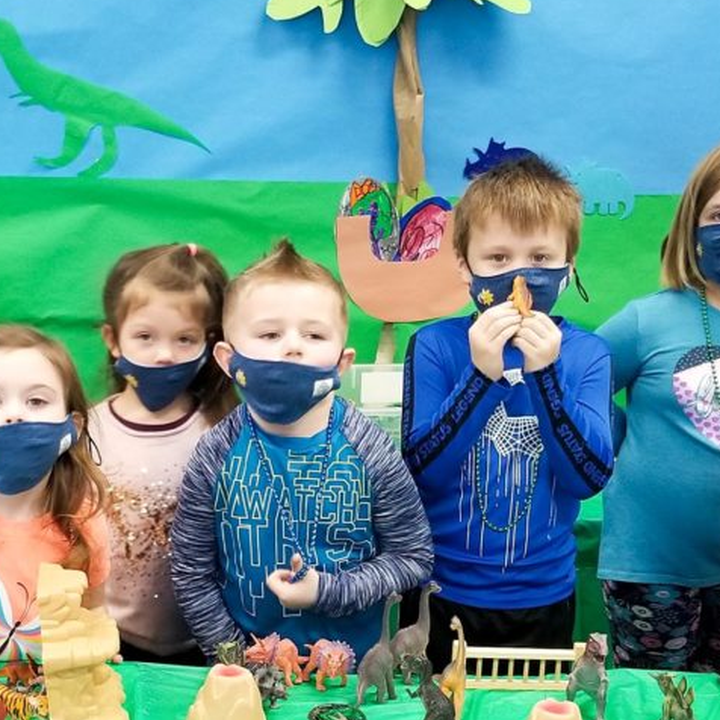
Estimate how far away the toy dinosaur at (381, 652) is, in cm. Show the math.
Edges: (384, 602), (382, 703)
Physical size ≈ 15.7 cm
Size in the image = √((384 - 382)² + (703 - 602)²) = 101 px
Focal length ≈ 1140 px
Distance from the camera = focal length × physical size / size in the image = 1140 × 15.7 / 101 = 177.2 cm
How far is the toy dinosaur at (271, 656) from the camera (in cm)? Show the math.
Edges: (247, 647), (305, 679)
Physical size ≈ 10.8 cm
Size in the image = √((305 - 247)² + (679 - 647)²) = 66 px
Distance from the camera = focal length × physical size / size in the image = 1140 × 10.8 / 66 = 186.5 cm
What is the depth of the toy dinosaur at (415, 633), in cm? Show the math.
Edges: (430, 581), (410, 685)
Physical size ≈ 16.4 cm
Size in the image = √((430 - 410)² + (685 - 581)²) = 106 px
Distance from the camera = focal length × physical size / size in the image = 1140 × 16.4 / 106 = 176.4 cm
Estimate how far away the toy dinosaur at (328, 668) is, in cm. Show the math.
Edges: (322, 639), (322, 691)
Physical size ≈ 8.6 cm
Size in the image = 691 - 639 = 52 px
Distance from the camera = focal length × physical size / size in the image = 1140 × 8.6 / 52 = 188.5 cm
